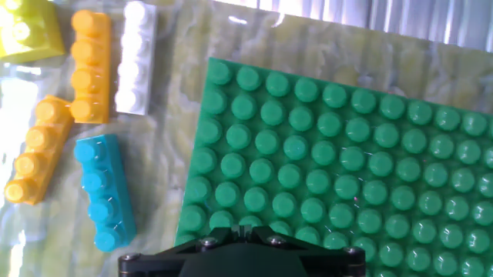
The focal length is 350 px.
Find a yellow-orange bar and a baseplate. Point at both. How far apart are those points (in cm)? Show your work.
Yellow-orange bar: pixel (36, 161), depth ≈ 38.5 cm
Baseplate: pixel (347, 165), depth ≈ 37.6 cm
Offset in the image plane ≈ 34.0 cm
Depth offset = 38.5 - 37.6 = 0.9 cm
Total distance = √(offset in the image plane² + depth offset²) = √(34.0² + 0.9²) = 34.0 cm
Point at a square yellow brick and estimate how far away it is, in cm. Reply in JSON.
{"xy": [31, 42], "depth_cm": 36.8}
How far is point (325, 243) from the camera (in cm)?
37.8
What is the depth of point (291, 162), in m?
0.379
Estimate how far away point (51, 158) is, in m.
0.403
